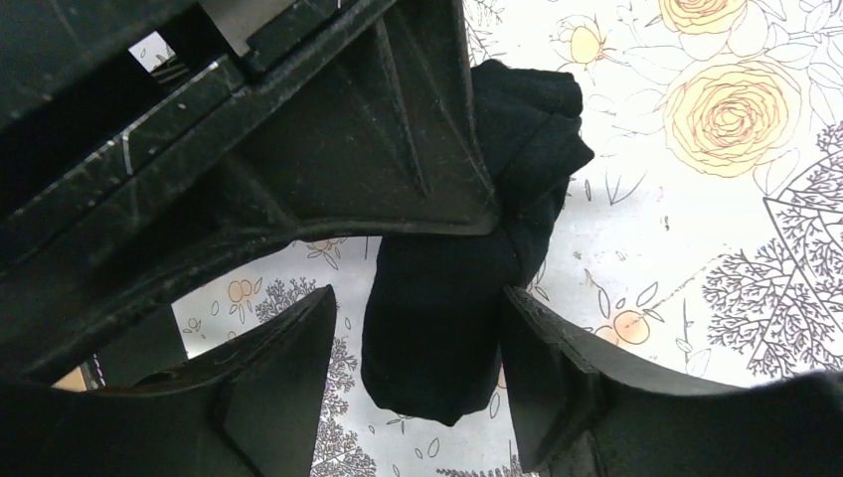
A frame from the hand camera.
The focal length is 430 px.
- Do you have the black underwear garment in sight? (Y/N)
- Y
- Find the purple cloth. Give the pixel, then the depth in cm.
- No purple cloth in view, so I can't say.
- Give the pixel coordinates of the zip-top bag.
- I'd need a view that shows the zip-top bag, and this one doesn't.
